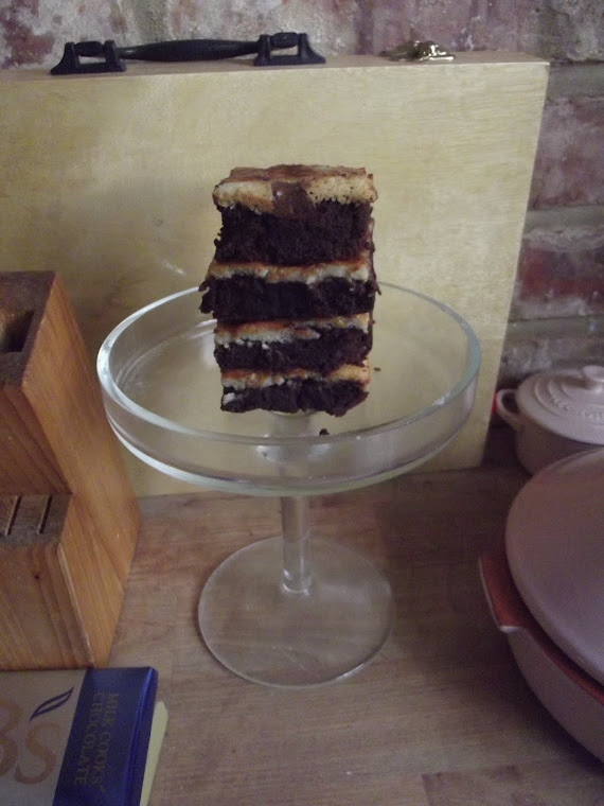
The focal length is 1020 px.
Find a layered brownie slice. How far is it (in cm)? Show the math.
Pixel: (294, 288)
Endpoints: (289, 412), (296, 165)
Size in the image = sqrt((296 - 289)^2 + (412 - 165)^2) = 247 px
Real size ≈ 10.9 cm
Distance from the camera = focal length * real size / size in the image = 1020 * 10.9 / 247 = 45.0 cm
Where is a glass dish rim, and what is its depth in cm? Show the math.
Pixel: (281, 440)
Endpoints: (103, 386), (475, 377)
Size in the image = sqrt((475 - 103)^2 + (386 - 377)^2) = 372 px
Real size ≈ 16.6 cm
Distance from the camera = focal length * real size / size in the image = 1020 * 16.6 / 372 = 45.5 cm
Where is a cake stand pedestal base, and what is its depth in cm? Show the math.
Pixel: (296, 616)
Endpoints: (198, 616), (393, 612)
Size in the image = sqrt((393 - 198)^2 + (616 - 612)^2) = 195 px
Real size ≈ 10.5 cm
Distance from the camera = focal length * real size / size in the image = 1020 * 10.5 / 195 = 54.9 cm
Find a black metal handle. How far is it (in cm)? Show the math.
Pixel: (199, 48)
Endpoints: (81, 54), (297, 41)
Size in the image = sqrt((297 - 81)^2 + (54 - 41)^2) = 216 px
Real size ≈ 10.8 cm
Distance from the camera = focal length * real size / size in the image = 1020 * 10.8 / 216 = 51.0 cm
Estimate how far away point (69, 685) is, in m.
0.487
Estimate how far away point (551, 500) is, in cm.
48.7
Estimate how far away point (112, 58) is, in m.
0.502
